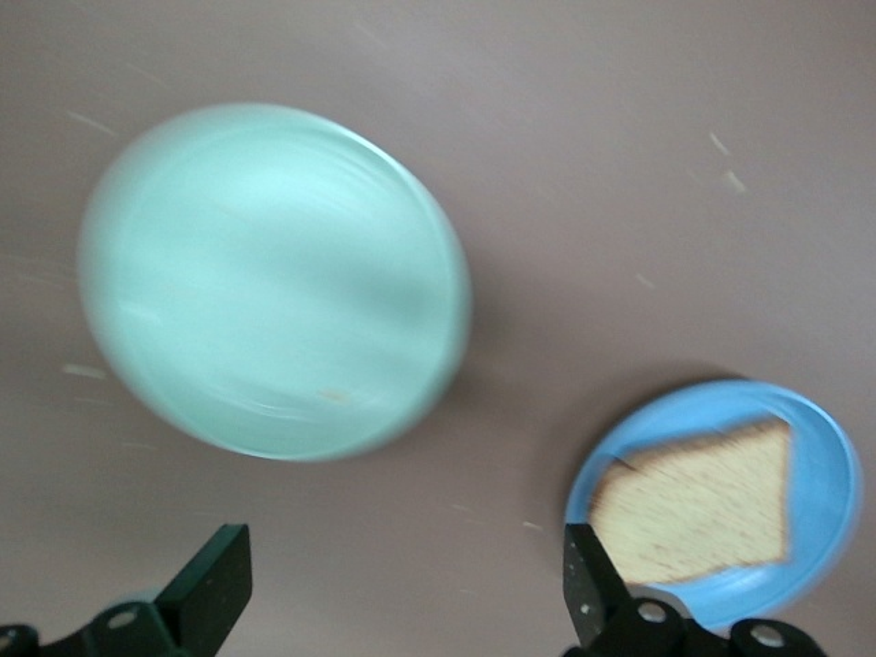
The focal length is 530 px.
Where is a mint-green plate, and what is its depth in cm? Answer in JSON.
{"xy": [275, 277], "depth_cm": 31.0}
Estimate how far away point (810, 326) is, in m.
0.345
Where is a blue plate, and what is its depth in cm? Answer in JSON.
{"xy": [826, 486], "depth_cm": 36.5}
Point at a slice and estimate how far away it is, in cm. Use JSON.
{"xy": [686, 509], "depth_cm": 35.4}
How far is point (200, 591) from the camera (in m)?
0.119
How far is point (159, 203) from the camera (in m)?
0.289
